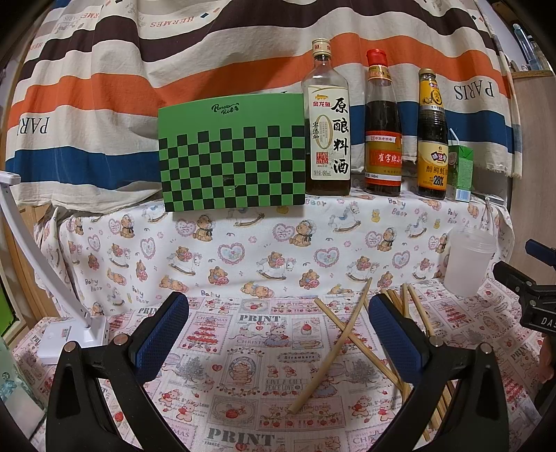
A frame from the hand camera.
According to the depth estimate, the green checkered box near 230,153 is 22.4 cm from the camera.
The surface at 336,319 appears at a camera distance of 25.8 cm.
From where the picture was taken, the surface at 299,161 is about 23.1 cm away.
